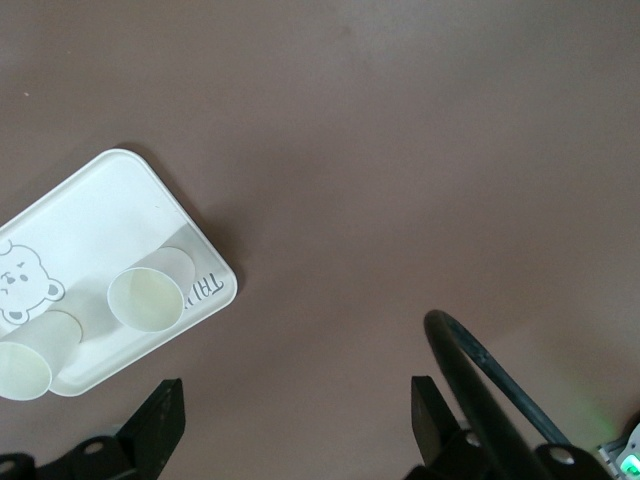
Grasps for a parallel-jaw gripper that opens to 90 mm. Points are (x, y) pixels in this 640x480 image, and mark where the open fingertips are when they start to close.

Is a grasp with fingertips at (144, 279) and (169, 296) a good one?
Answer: No

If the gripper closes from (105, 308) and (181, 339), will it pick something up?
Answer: No

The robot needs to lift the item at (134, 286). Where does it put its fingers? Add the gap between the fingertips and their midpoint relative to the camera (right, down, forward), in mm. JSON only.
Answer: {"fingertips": [[120, 263], [191, 310]], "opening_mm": 90, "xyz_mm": [-180, 50, 418]}

